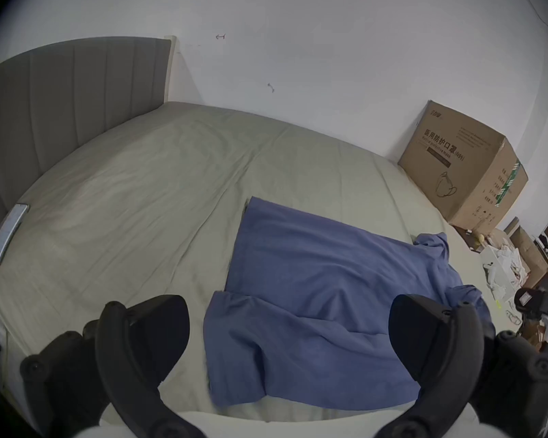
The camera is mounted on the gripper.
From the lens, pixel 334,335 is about twenty-three centimetres away.
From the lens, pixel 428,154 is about eighty-two centimetres away.
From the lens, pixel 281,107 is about ninety-three centimetres away.
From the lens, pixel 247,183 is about forty-five centimetres away.
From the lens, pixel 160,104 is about eighty centimetres away.
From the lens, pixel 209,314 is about twenty-two centimetres away.
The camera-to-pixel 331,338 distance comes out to twenty-two centimetres.
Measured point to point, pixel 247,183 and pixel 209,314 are thirty-one centimetres apart.
